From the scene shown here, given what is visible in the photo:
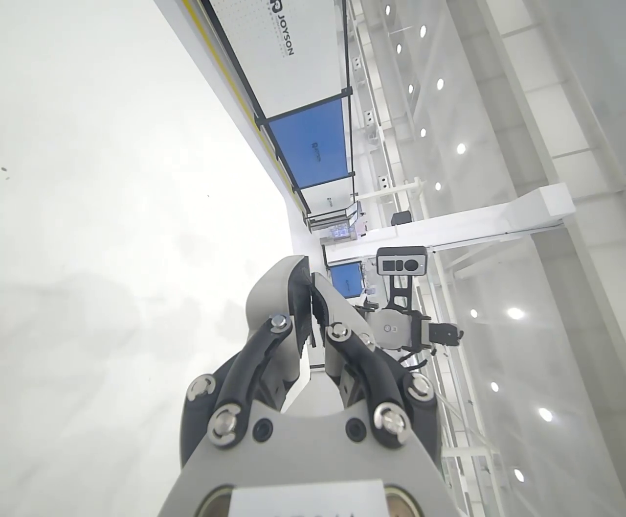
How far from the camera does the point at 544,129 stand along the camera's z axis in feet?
8.616

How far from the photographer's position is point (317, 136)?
2.538 meters

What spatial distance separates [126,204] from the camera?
19.2 cm

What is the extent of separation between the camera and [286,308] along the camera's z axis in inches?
4.08

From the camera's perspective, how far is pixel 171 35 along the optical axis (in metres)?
0.281

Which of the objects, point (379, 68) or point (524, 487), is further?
point (379, 68)

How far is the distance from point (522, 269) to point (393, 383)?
459.7 centimetres

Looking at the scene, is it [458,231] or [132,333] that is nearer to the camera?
[132,333]

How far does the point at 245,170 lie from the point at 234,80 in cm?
193.8

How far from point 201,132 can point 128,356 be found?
0.308 meters

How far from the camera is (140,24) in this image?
230 mm

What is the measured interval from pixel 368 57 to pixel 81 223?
7.172m

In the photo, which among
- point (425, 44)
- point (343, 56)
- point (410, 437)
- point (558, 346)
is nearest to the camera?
point (410, 437)

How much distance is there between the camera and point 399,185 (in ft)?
17.290

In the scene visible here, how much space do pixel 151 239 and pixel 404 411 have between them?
244mm

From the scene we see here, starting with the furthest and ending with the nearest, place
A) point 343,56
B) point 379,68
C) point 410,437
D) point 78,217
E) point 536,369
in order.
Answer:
point 379,68 → point 536,369 → point 343,56 → point 78,217 → point 410,437

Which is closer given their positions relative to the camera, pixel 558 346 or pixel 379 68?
pixel 558 346

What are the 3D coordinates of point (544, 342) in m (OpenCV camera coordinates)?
(3.377, 0.999, 3.064)

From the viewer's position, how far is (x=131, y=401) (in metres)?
0.167

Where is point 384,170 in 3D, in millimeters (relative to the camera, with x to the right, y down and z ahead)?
(1771, -2370, 5135)

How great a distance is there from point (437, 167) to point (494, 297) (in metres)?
2.848

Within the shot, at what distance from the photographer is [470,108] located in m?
3.575

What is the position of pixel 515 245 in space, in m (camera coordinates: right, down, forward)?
(3.238, -0.437, 3.411)
